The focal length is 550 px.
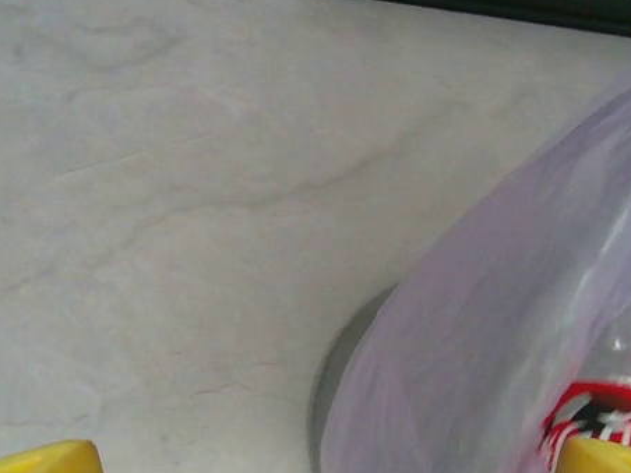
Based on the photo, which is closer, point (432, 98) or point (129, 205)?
point (129, 205)

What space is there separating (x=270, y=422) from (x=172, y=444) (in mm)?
62

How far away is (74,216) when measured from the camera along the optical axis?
1.144 feet

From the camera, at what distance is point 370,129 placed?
39.1 centimetres

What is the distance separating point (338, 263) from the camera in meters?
0.372

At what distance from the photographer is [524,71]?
42.0 cm

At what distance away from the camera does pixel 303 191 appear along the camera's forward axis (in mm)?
376

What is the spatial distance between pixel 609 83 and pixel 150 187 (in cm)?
35.9

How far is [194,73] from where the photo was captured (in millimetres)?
376

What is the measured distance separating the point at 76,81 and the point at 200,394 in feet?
0.714

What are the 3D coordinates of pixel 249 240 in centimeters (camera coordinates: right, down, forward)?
(-4.4, 0.3, 36.5)

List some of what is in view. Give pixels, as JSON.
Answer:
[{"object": "lavender liner", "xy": [472, 388]}]

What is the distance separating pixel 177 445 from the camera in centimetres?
33.7

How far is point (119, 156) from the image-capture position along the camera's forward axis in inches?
14.13

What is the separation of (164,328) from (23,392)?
0.091 m

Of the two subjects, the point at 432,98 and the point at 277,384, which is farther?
the point at 432,98

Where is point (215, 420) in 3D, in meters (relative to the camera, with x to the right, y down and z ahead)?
(-0.063, 0.117, 0.343)

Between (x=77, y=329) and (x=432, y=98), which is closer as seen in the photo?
(x=77, y=329)
